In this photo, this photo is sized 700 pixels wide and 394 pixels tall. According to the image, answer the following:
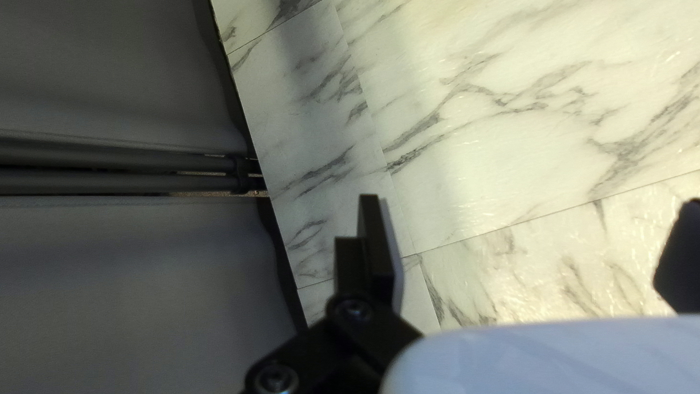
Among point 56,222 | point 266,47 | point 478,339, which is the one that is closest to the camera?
point 478,339

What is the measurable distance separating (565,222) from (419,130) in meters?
0.169

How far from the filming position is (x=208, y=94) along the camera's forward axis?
0.600 m

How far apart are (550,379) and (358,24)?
0.533 m

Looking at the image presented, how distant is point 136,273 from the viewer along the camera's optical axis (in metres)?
0.422

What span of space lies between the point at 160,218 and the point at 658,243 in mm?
456

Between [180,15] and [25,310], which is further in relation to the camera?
[180,15]

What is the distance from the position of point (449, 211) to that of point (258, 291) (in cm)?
23.4

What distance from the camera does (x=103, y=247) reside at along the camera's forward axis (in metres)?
0.402

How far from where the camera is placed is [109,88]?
46.3 cm

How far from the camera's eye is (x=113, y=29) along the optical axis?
0.500 metres

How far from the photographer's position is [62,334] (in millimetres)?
344

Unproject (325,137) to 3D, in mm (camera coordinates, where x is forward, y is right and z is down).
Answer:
(573, -29, -69)

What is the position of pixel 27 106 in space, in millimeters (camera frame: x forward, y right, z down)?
(377, -255, -71)

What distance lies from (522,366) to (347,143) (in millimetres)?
499

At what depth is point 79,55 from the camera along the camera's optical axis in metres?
0.446

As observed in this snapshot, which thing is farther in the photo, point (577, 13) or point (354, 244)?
point (577, 13)

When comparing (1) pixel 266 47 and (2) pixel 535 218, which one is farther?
(1) pixel 266 47

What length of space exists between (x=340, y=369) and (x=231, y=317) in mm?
441

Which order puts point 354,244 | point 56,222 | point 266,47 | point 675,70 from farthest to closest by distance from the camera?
point 266,47, point 675,70, point 56,222, point 354,244

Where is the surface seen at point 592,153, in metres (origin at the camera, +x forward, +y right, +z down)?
(0.467, 0.220, -0.039)

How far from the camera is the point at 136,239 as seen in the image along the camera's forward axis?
436mm

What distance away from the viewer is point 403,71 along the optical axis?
53.7cm
